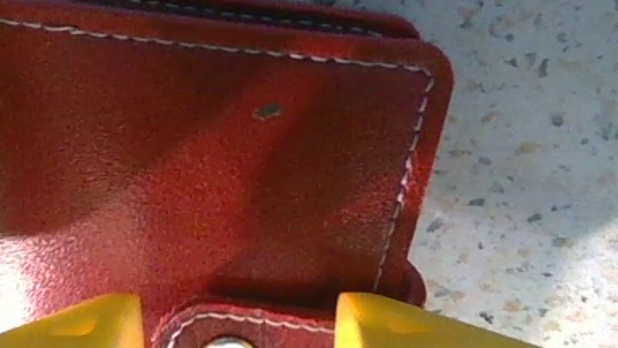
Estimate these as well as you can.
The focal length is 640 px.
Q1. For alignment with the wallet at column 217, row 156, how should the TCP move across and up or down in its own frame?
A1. 0.3 cm to the left, 2.5 cm up

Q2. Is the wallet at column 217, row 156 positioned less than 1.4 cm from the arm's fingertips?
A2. no

